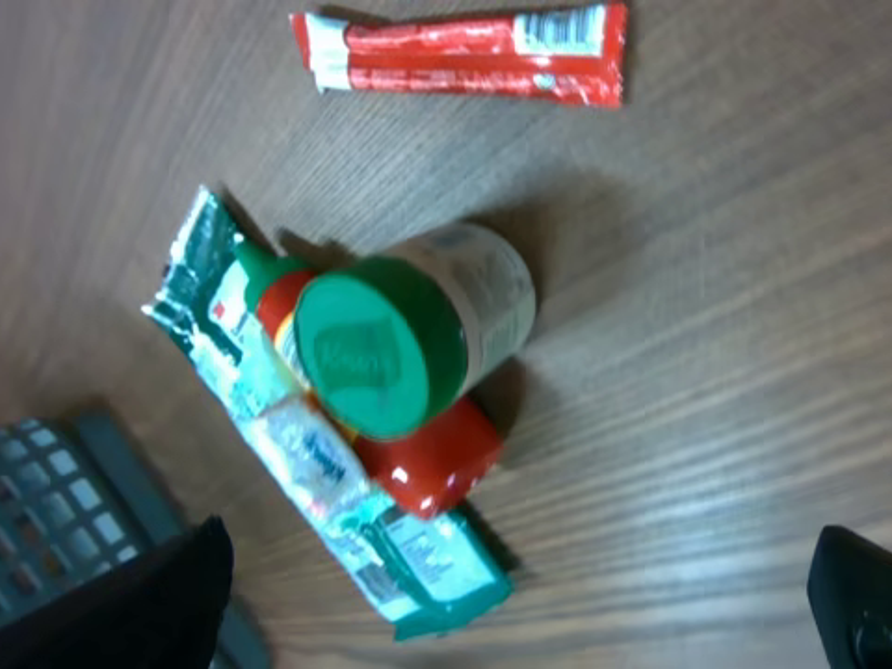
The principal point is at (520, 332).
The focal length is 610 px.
- How far and in which direction is the jar lid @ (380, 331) from the gripper's fingertips? Give it as x, y, z in centimetres using camera axes x forward, y left, z up.
= [11.3, 4.8, 3.5]
